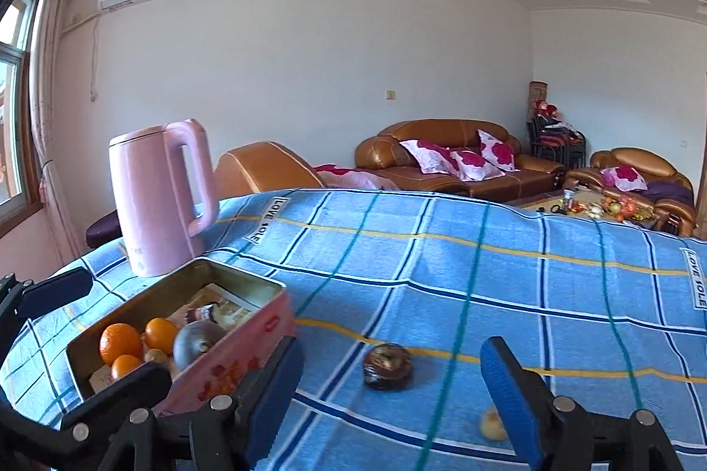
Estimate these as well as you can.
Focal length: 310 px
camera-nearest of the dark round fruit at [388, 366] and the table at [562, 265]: The dark round fruit
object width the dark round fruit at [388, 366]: 3.6 centimeters
